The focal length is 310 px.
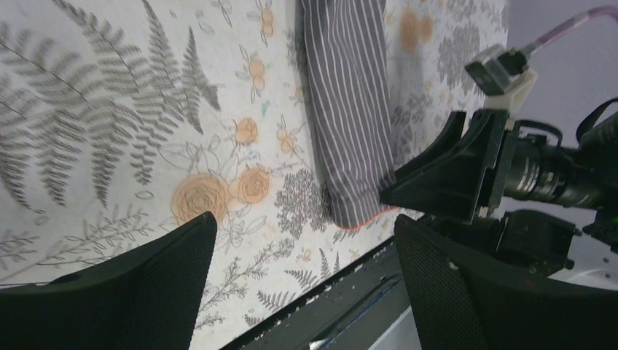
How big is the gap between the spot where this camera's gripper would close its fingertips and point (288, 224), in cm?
11.5

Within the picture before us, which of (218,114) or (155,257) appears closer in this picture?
(155,257)

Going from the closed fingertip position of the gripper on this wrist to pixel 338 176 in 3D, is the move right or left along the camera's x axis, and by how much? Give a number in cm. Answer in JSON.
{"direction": "right", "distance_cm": 2.6}

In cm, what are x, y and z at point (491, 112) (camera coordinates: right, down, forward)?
(15.0, -5.5, 25.8)

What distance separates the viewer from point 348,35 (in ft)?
0.854

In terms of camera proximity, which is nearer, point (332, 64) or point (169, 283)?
point (169, 283)

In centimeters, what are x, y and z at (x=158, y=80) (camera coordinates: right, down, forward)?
(-8.5, -5.5, 17.4)

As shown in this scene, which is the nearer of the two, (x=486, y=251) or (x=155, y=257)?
(x=155, y=257)

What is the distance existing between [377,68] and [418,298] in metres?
0.223

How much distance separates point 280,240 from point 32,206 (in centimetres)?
15.9

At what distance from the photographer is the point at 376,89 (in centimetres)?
28.4

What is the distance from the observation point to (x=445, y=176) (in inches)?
11.10

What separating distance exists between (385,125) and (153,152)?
0.670 ft

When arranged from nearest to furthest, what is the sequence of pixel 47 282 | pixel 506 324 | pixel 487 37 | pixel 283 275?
pixel 506 324, pixel 47 282, pixel 283 275, pixel 487 37

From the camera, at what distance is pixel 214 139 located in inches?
8.02

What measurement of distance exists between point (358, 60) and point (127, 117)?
0.612 ft

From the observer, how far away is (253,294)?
24.6 cm

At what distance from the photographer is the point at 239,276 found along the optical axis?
234 millimetres

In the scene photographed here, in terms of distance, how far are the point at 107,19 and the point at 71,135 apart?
60 millimetres

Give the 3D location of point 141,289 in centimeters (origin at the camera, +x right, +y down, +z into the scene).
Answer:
(-4.4, 2.9, 8.1)

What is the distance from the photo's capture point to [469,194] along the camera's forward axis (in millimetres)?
278

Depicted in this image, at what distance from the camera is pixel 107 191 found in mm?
165

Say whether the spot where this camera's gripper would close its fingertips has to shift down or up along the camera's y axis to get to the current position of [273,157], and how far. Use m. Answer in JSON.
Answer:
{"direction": "up", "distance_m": 0.034}

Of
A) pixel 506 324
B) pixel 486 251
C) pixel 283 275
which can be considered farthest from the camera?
pixel 486 251

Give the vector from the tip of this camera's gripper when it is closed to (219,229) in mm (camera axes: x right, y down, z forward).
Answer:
(-60, 16, 67)

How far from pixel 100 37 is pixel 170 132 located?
56 mm

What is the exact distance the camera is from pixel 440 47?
1.330 ft
